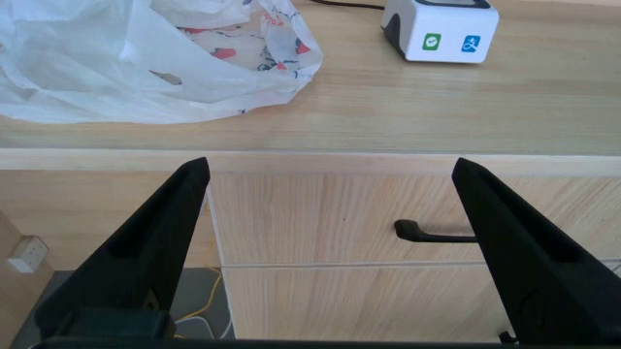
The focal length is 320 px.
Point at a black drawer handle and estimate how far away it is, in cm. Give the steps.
Position in the image: (410, 233)
Opposite edges: (394, 226), (460, 243)
Span in the image = √((460 - 394)² + (243 - 226)²) = 68 px
Actual span ≈ 6.3 cm
Depth = focal length · actual span / span in the image = 320 · 6.3 / 68 = 29.6 cm
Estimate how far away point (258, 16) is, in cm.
36.5
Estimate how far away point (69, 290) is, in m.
0.068
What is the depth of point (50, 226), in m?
0.918
